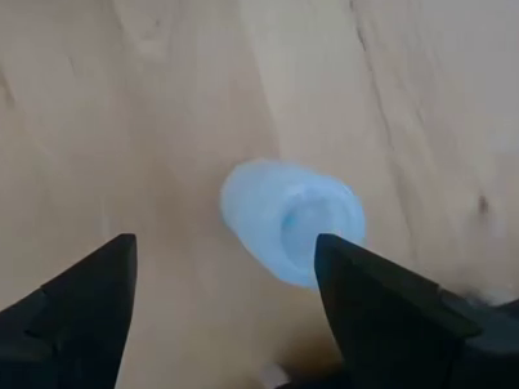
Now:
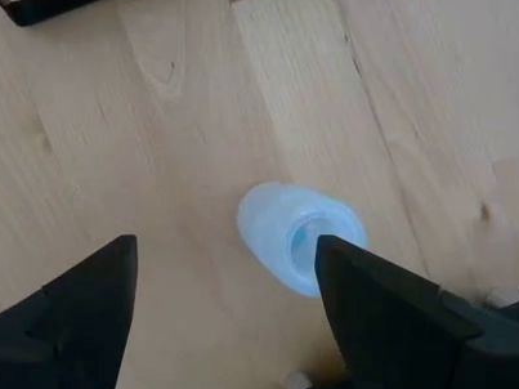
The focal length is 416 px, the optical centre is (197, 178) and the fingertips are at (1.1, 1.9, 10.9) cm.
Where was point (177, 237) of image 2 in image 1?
[153, 212]
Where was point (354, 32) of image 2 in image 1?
[362, 1]
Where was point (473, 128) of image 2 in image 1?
[478, 113]
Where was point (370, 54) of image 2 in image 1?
[376, 26]
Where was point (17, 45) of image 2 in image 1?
out of view
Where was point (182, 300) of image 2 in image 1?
[155, 283]
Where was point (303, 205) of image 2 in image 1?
[297, 184]
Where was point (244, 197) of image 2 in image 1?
[230, 173]
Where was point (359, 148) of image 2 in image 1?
[357, 127]
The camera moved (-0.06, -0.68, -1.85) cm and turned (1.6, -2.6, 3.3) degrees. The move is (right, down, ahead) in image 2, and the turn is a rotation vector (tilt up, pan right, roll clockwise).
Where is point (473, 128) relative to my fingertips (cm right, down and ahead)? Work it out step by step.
Match in image 1: (478, 113)
Lens distortion: small
Without the rotation = (478, 113) rotated by (-1.6, 2.6, -3.3) degrees = (501, 106)
Disparity in x = 501 - 473 = 28 px
Pixels from centre = 501 - 197 = 304 px
Depth = (focal length × move right - pixels from centre × move ahead) / disparity = (416 × (-0.06) - 304 × (-1.85)) / 28 = (-24.96 - (-562.4)) / 28 = 537.44 / 28 = 19.2 cm
Right of the camera ≈ 12.9 cm
Down from the camera ≈ -2.3 cm
Offset = (right, down, depth) - fingertips = (12.9, -2.3, 19.2) - (1.1, 1.9, 10.9) = (11.8, -4.2, 8.3) cm
Between the fingers? no
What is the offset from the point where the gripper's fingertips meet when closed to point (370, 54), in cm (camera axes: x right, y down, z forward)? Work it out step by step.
Match in image 1: (376, 26)
Lens distortion: small
Without the rotation = (376, 26) rotated by (-1.6, 2.6, -3.3) degrees = (388, 25)
Disparity in y = 25 - 54 = -29 px
Pixels from centre = 25 - 178 = -153 px
Depth = (focal length × move down - pixels from centre × move ahead) / disparity = (416 × (-0.68) - (-153) × (-1.85)) / (-29) = (-282.88 - 283.05) / (-29) = -565.93 / (-29) = 19.5 cm
Right of the camera = (x - centre x) × depth / focal length = (370 - 197) × 19.5 / 416 = 8.1 cm
Down from the camera = (y - centre y) × depth / focal length = (54 - 178) × 19.5 / 416 = -5.8 cm
Offset = (right, down, depth) - fingertips = (8.1, -5.8, 19.5) - (1.1, 1.9, 10.9) = (7.0, -7.7, 8.6) cm
Between the fingers? no
